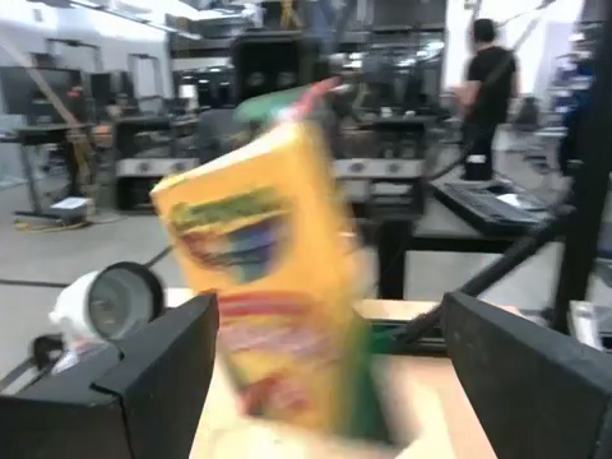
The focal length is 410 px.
(1) left/right distance from the fingertips to the pack at <265, 306>
In metres, please.
Solution: 0.02m to the left.
